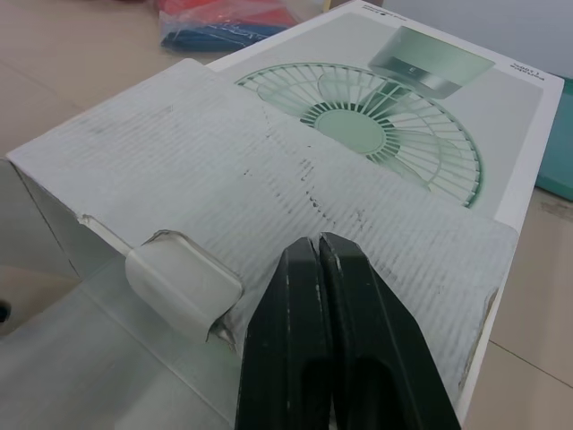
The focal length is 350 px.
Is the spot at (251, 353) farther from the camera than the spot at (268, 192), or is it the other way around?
The spot at (268, 192).
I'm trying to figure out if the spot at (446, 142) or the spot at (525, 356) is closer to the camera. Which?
The spot at (446, 142) is nearer.
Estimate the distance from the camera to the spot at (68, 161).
I'd estimate 5 inches.
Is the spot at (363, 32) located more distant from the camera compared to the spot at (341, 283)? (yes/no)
Yes
